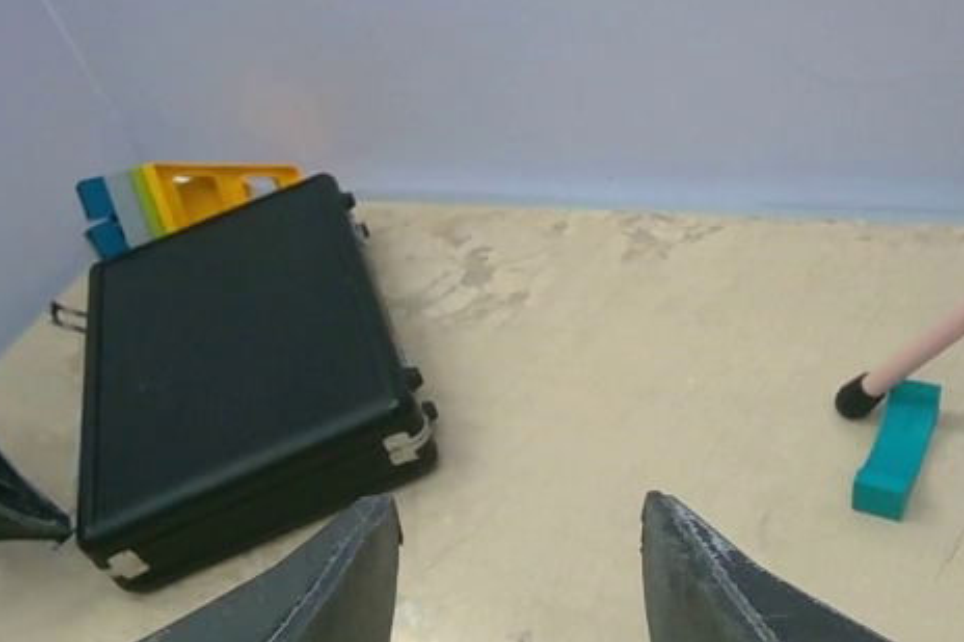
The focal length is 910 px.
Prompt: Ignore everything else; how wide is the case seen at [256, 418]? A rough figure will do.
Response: about 20 cm

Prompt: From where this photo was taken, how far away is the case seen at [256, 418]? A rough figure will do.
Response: about 53 cm

